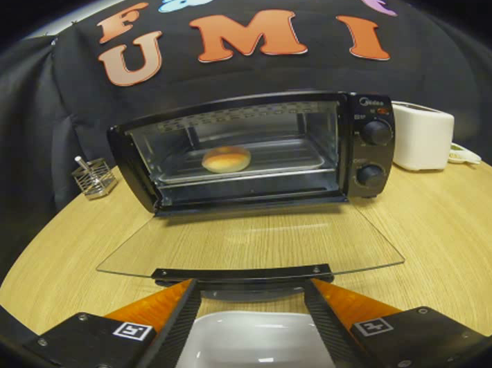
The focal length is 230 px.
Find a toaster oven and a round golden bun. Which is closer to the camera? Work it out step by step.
Toaster oven: at (291, 146), depth ≈ 40.0 cm
Round golden bun: at (226, 159), depth ≈ 32.8 cm
Comparison: 32.8 < 40.0
Closer: round golden bun
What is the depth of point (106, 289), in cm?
26.0
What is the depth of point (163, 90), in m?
0.717
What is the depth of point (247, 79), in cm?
66.8
